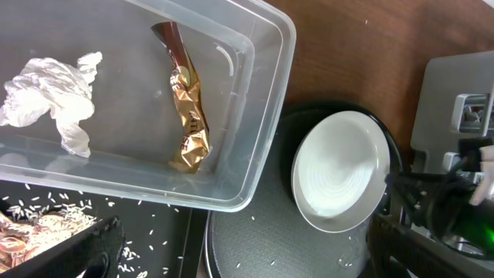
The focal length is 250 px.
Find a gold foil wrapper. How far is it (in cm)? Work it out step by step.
Pixel: (189, 116)
Endpoints: (173, 21), (192, 172)
Span in the image = √((192 - 173)² + (172 - 21)²) = 152 px
Physical span ≈ 15.7 cm
Distance from the camera = focal length × physical span / span in the image = 250 × 15.7 / 152 = 25.8 cm
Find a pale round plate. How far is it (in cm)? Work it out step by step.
Pixel: (339, 170)
Endpoints: (324, 232), (355, 112)
Span in the image = √((355 - 324)² + (232 - 112)²) = 124 px
Physical span ≈ 18.7 cm
Distance from the camera = focal length × physical span / span in the image = 250 × 18.7 / 124 = 37.7 cm
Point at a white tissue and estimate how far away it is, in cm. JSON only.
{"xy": [53, 85], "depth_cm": 21.2}
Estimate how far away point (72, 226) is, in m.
0.262
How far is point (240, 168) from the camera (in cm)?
24.9
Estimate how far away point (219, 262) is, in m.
0.336
